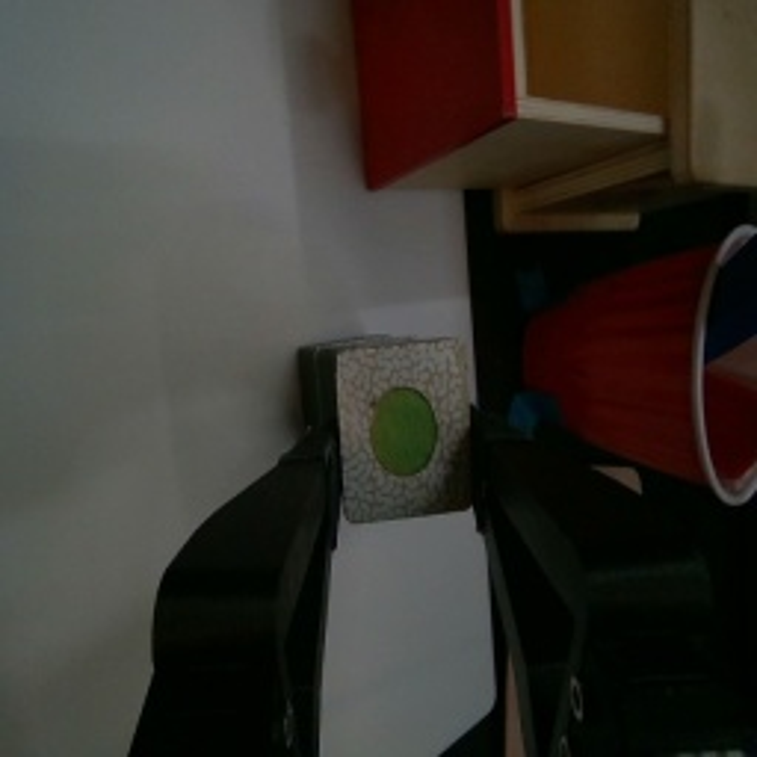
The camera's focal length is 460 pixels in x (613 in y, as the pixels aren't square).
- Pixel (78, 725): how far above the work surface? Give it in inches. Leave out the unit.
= 0.0
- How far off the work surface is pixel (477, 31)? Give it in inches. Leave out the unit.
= 3.4
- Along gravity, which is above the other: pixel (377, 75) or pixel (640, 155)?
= pixel (640, 155)
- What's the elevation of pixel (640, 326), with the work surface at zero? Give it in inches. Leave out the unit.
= 3.1
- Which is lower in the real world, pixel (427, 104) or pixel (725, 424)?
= pixel (427, 104)
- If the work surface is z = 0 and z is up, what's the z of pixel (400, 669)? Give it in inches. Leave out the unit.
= 0.0
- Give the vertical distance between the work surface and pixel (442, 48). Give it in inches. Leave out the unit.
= 2.6
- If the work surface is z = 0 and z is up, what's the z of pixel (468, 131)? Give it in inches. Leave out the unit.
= 3.0
